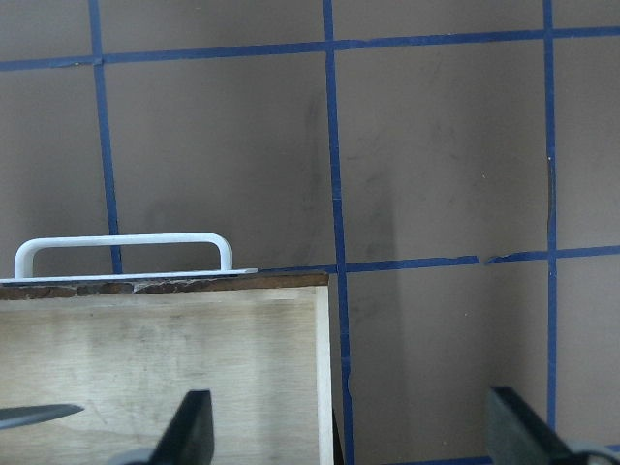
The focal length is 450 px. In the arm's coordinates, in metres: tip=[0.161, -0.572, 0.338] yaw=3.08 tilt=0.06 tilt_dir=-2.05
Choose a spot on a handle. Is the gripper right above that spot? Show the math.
Handle: at (24, 257)
Spot straight below the gripper: (323, 299)
Offset right in the picture ≈ -0.232 m
Offset up in the picture ≈ 0.034 m
Picture right, in the arm's axes = (cos(yaw), sin(yaw)) = (cos(3.08), sin(3.08)) = (-0.998, 0.062)
Picture up, in the arm's axes = (-sin(yaw), cos(yaw)) = (-0.062, -0.998)
Move = offset right · picture right + offset up · picture up = -0.232 · (-0.998, 0.062) + 0.034 · (-0.062, -0.998) = (0.229, -0.048) m
New position = tip + move = (0.161, -0.572) + (0.229, -0.048) = (0.390, -0.620) m
Length of the move = √(0.229² + (-0.048)²) = 0.234 m
Lined up (within 0.02 m)? 0.234 ≥ 0.02, so no
